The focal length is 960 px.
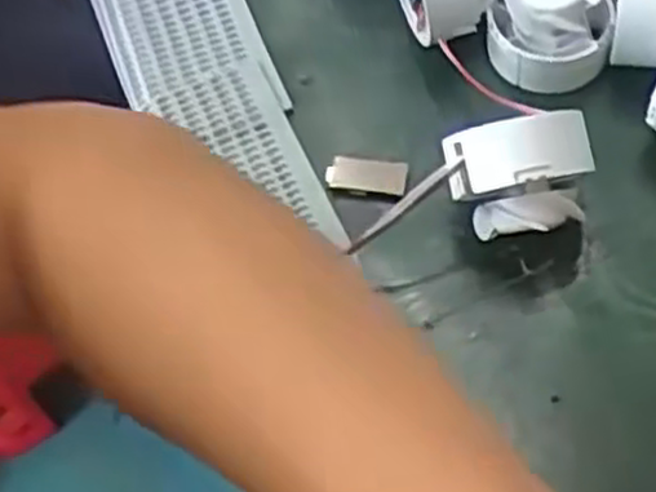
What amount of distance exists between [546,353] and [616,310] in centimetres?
3.2

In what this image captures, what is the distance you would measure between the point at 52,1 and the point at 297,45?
0.618ft

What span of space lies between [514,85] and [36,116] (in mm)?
194

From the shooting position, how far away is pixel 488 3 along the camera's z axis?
0.394 meters

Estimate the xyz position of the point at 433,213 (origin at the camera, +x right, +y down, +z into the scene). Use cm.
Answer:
(4.1, -1.2, 37.2)

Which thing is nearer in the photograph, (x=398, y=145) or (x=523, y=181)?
(x=523, y=181)

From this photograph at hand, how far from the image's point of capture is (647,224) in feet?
1.200

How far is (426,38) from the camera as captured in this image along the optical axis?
41.6 centimetres

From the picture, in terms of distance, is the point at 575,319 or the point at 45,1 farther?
the point at 45,1

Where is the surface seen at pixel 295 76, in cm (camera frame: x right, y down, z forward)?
(-1.4, -7.3, 41.9)

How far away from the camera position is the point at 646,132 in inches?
15.13

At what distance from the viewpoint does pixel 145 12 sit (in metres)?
0.442

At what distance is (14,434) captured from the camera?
113.7 centimetres

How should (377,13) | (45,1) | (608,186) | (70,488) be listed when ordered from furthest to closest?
(70,488) > (45,1) > (377,13) > (608,186)

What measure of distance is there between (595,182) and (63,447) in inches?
35.38

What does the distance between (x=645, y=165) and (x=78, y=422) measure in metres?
0.884

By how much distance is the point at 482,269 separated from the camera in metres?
0.364

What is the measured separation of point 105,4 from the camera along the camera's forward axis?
17.69 inches

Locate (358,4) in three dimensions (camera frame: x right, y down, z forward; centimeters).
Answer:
(1.3, -10.8, 42.4)

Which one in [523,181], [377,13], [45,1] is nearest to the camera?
[523,181]

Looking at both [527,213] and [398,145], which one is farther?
[398,145]

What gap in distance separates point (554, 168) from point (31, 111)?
0.556ft

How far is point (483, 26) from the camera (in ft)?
1.322
